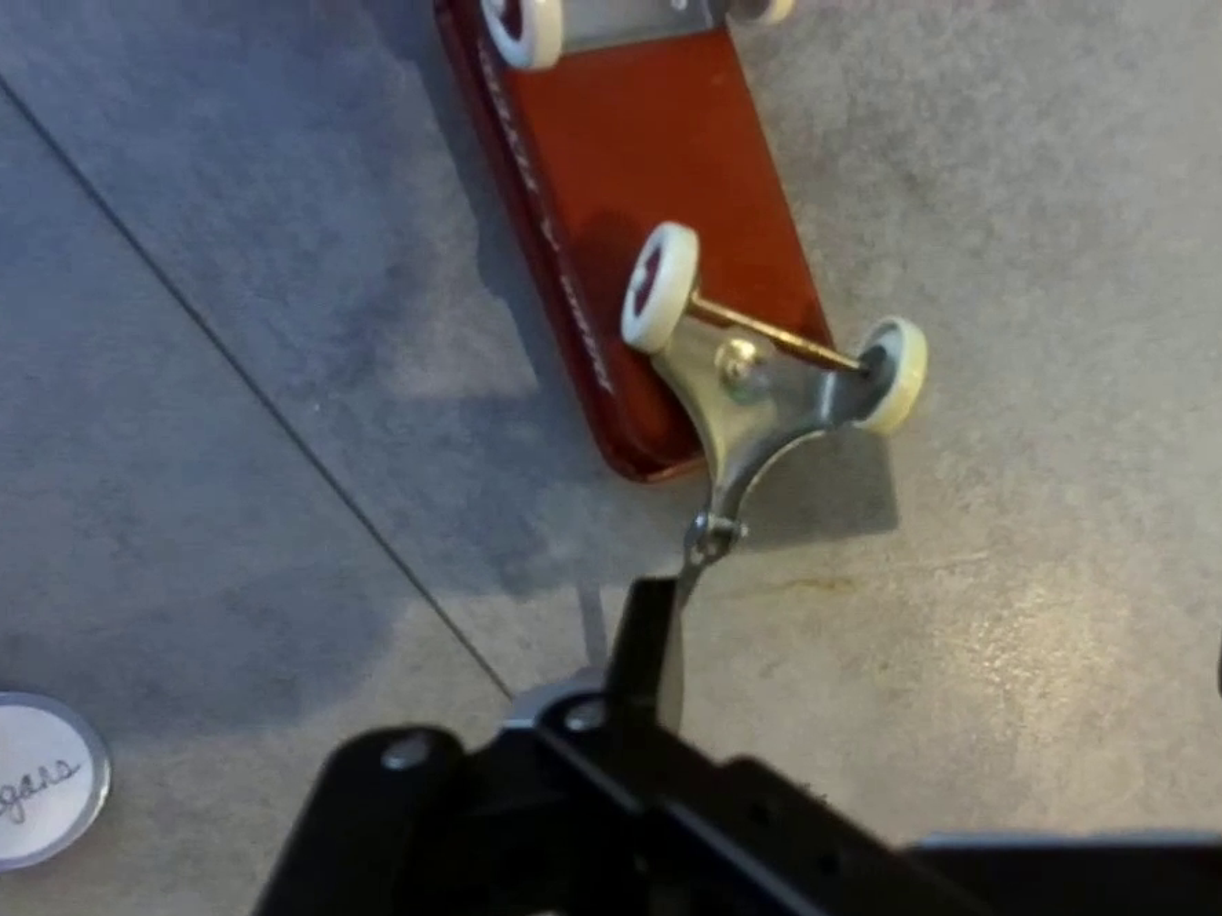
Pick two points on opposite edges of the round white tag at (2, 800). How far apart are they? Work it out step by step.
Actual span ≈ 3.1 cm
Endpoints: (2, 693), (2, 869)
Span in pixels = 869 − 693 = 176 px
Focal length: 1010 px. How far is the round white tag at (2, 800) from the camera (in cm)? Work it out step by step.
Depth = focal length × actual span / span in pixels = 1010 × 3.1 / 176 = 17.8 cm
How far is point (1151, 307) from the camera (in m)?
0.227
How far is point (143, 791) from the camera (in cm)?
18.8
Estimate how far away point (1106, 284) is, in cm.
22.5
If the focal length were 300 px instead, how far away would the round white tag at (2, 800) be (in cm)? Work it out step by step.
Depth = focal length × actual span / span in pixels = 300 × 3.1 / 176 = 5.3 cm
